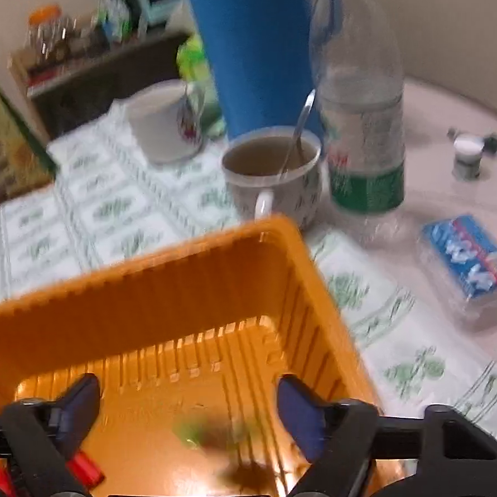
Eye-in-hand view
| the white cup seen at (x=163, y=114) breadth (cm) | 8.4 |
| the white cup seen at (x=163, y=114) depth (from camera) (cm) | 45.8 |
